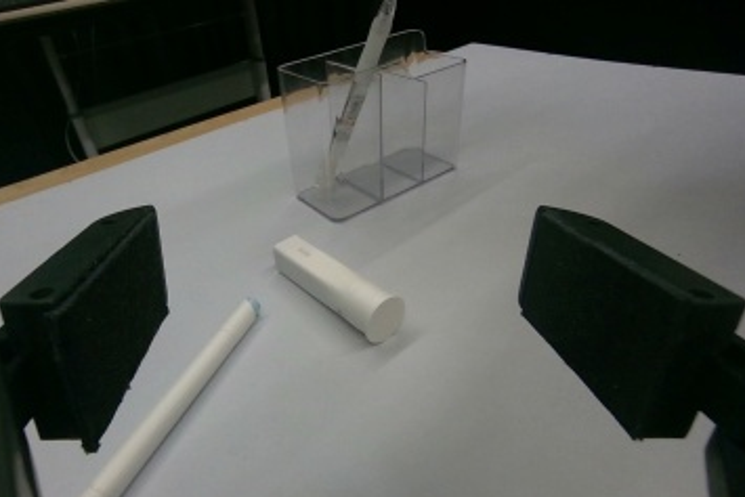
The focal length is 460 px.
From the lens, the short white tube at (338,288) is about 25 cm away.
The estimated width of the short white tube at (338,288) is 2 cm.
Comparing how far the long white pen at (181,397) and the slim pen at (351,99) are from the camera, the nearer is the long white pen.
